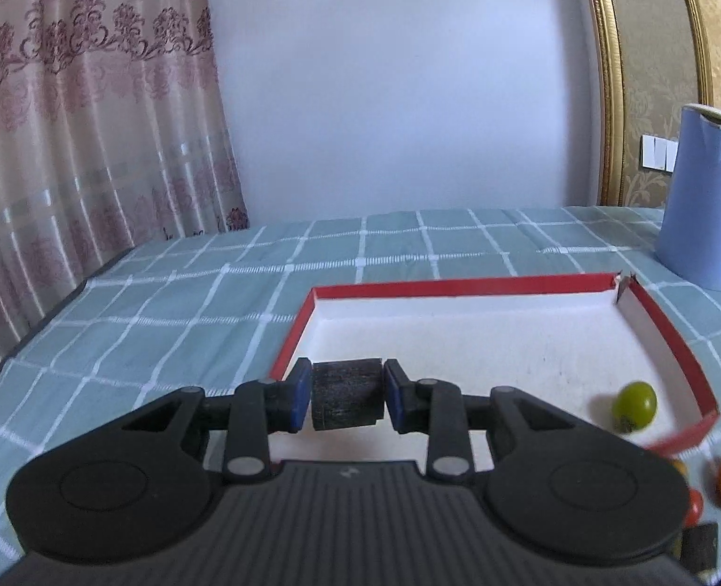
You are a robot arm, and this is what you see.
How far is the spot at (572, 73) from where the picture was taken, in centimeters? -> 69.0 cm
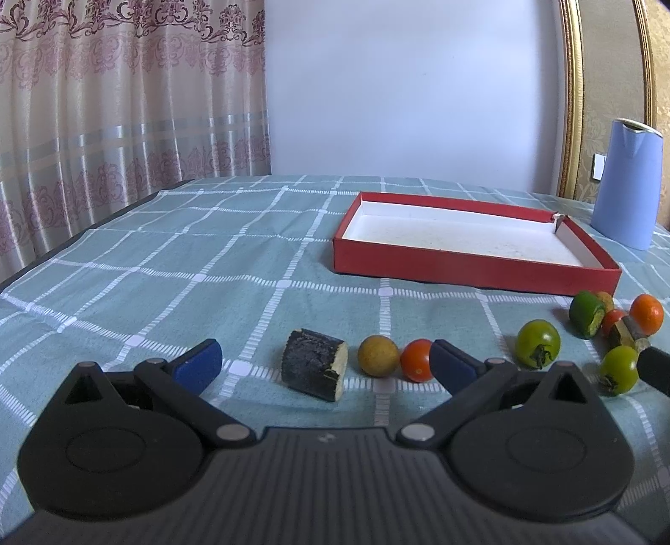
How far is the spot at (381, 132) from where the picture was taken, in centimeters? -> 110.7 cm
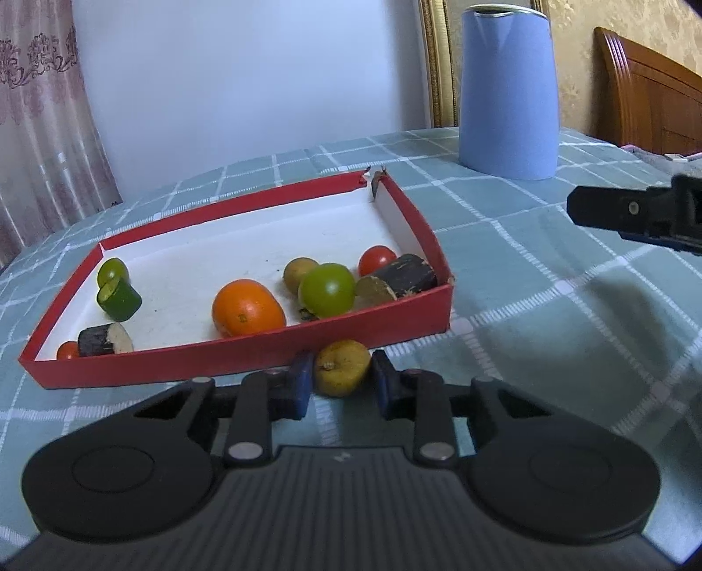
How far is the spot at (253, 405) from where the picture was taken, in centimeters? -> 8.0 cm
